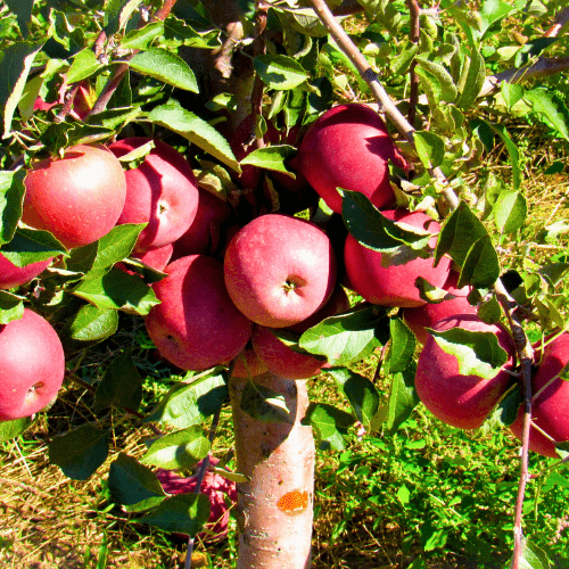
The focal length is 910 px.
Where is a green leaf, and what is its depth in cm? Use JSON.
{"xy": [195, 131], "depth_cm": 61.4}
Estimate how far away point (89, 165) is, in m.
0.576
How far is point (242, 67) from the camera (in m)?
0.756
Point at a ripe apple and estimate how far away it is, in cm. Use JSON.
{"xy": [279, 270], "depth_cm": 64.5}
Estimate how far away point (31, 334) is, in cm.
60.9
